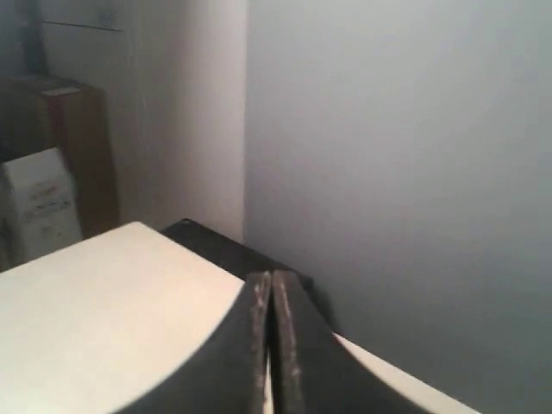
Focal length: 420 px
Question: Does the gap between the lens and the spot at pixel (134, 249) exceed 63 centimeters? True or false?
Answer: True

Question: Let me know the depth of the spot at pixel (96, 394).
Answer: 63.8 centimeters

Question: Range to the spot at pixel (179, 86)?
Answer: 154.5 centimeters

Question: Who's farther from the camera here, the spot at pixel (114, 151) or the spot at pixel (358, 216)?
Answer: The spot at pixel (114, 151)

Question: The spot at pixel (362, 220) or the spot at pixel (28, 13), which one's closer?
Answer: The spot at pixel (362, 220)

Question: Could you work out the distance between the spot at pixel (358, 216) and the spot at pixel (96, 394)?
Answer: 68.6 centimeters

